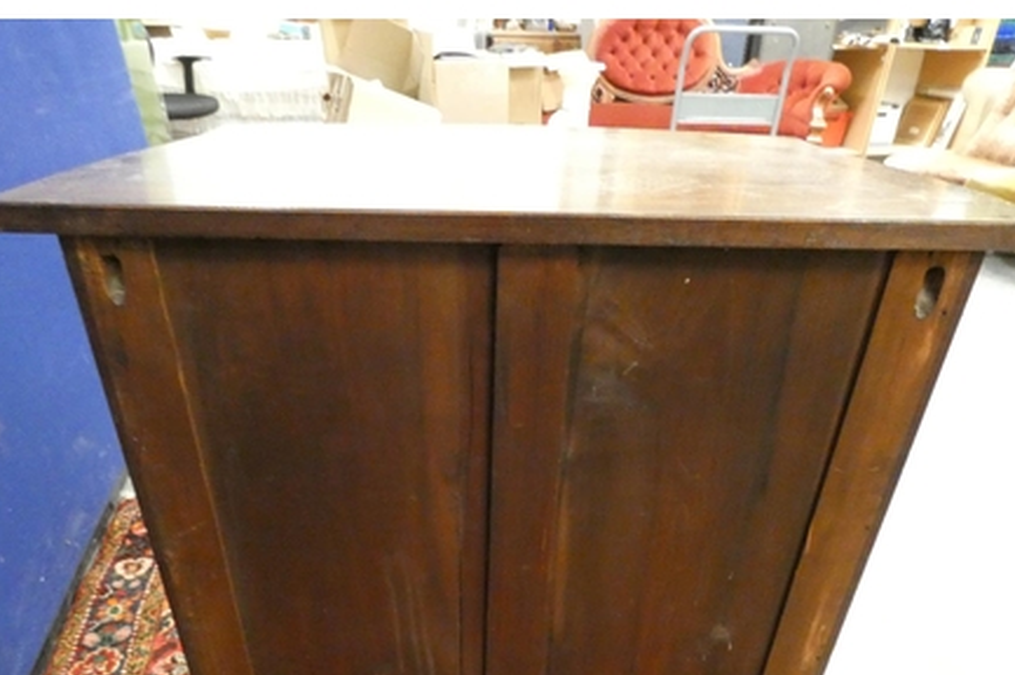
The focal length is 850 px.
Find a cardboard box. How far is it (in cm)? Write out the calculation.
Pixel: (484, 90)
Edge pixels: (423, 83), (540, 97)
Span in pixels = sqrt((540 - 423)**2 + (97 - 83)**2) = 118 px
Real span ~ 39.7 cm
Depth = focal length * real span / span in pixels = 850 * 39.7 / 118 = 286.0 cm
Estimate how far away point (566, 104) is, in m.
3.31
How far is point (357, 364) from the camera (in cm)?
77.6
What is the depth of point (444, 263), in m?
0.73
